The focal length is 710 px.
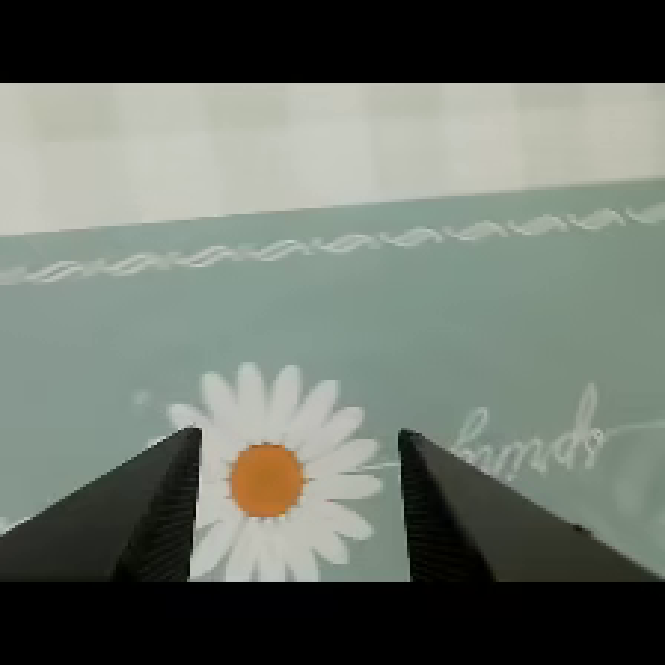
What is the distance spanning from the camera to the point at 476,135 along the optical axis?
36.3 centimetres

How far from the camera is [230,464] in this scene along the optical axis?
35.7cm

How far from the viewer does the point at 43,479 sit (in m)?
0.34

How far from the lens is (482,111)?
1.186ft

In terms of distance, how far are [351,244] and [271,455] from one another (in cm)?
11.4

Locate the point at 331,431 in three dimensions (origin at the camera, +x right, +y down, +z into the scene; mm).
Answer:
(11, 45, 366)

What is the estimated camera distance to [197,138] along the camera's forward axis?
0.33 metres

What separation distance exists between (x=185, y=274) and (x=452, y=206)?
0.14m

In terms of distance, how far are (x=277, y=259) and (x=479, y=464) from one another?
0.16 m

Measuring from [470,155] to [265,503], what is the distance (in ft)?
0.68

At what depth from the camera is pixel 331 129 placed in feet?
1.14

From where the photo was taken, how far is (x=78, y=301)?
1.091ft

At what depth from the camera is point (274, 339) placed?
1.163 feet

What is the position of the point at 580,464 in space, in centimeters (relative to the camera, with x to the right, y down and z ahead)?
(15.1, 6.8, 39.9)

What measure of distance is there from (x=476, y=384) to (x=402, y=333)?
0.05 m

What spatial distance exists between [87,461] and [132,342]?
0.201ft

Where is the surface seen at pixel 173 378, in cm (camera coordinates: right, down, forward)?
(-6.6, 1.7, 34.7)

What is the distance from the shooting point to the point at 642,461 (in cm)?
40.7
